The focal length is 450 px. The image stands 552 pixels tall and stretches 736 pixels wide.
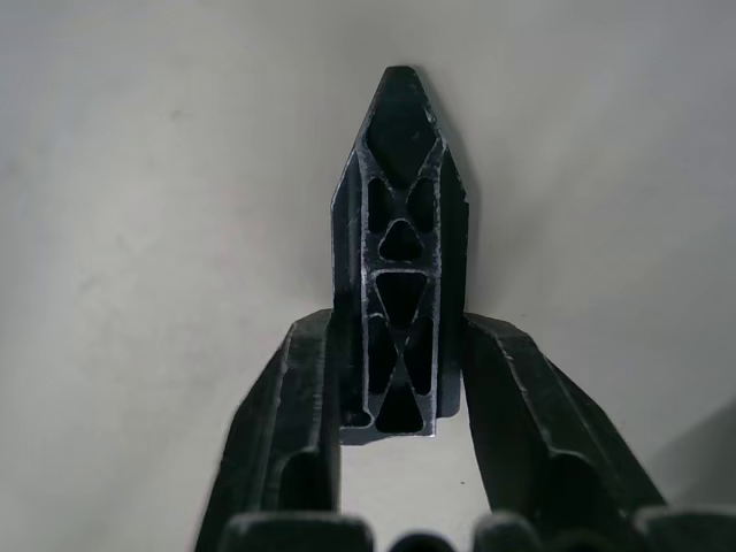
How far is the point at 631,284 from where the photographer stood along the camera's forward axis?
94 mm

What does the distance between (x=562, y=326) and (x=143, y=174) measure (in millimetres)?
100

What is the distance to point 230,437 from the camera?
0.062 m

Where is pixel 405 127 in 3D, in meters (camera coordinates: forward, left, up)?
(0.086, -0.007, 0.028)

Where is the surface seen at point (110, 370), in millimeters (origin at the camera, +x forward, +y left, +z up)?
(122, 70, -27)

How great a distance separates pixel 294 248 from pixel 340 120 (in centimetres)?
3.0

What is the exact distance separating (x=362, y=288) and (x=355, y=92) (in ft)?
0.128

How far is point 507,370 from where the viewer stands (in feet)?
0.236

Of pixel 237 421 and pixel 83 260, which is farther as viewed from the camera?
pixel 83 260

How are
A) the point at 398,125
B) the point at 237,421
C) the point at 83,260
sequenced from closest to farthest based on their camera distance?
the point at 237,421 < the point at 398,125 < the point at 83,260

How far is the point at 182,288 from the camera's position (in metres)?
0.111

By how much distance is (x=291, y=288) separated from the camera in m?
0.105

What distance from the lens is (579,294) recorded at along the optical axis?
0.313 ft

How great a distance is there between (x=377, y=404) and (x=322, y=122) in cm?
5.9

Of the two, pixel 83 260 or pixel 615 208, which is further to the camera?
pixel 83 260

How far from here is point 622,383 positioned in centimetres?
10.0

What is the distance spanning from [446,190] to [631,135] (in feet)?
0.120

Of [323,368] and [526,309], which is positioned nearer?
[323,368]

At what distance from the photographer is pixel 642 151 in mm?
86

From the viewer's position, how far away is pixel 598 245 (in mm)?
92

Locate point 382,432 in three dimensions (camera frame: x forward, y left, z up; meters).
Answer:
(0.095, -0.002, -0.034)

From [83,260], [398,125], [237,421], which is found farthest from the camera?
[83,260]
